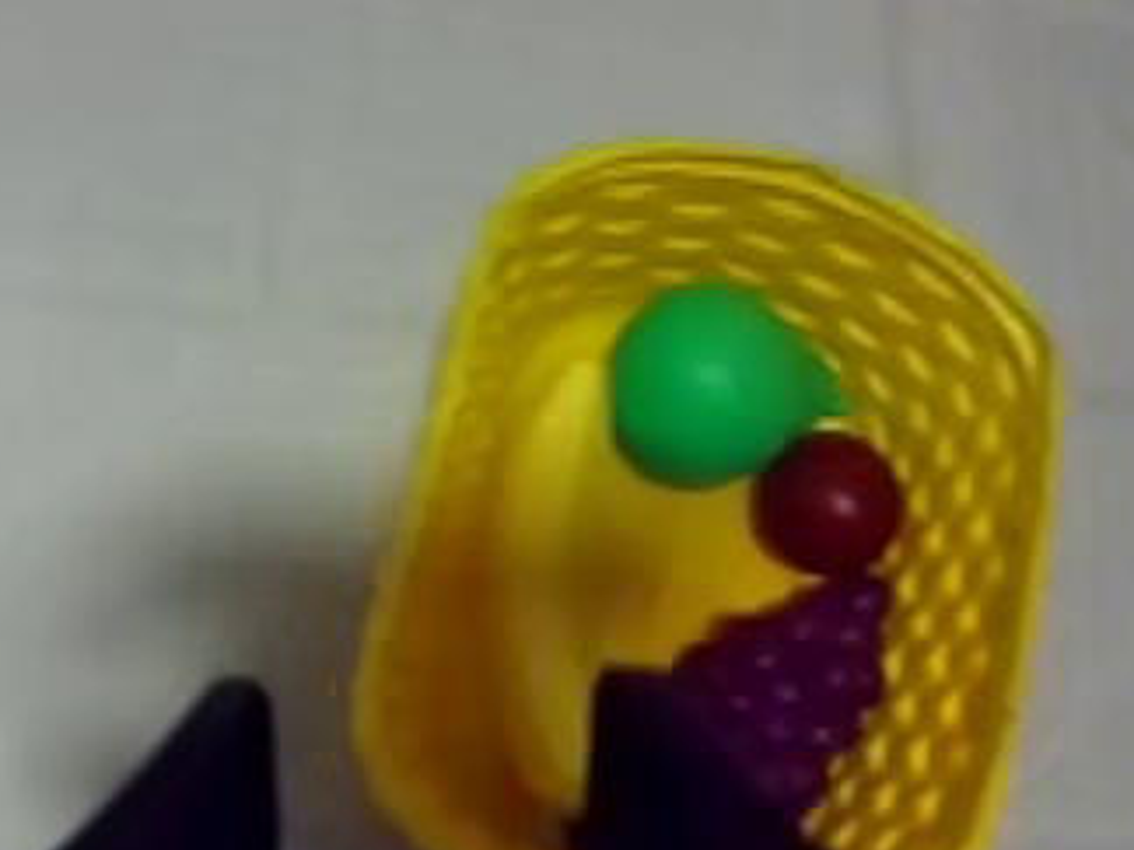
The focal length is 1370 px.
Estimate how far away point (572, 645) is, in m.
0.427
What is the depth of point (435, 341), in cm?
45.5
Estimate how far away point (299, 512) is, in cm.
43.4
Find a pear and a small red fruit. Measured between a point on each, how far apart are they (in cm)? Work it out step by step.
Pear: at (708, 383), depth ≈ 40.6 cm
Small red fruit: at (827, 498), depth ≈ 41.3 cm
Difference across the image ≈ 5.3 cm
Depth difference = 41.3 - 40.6 = 0.7 cm
Distance = sqrt(difference across the image^2 + depth difference^2) = sqrt(5.3^2 + 0.7^2) = 5.3 cm
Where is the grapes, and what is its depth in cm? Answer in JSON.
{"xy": [785, 694], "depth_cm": 40.4}
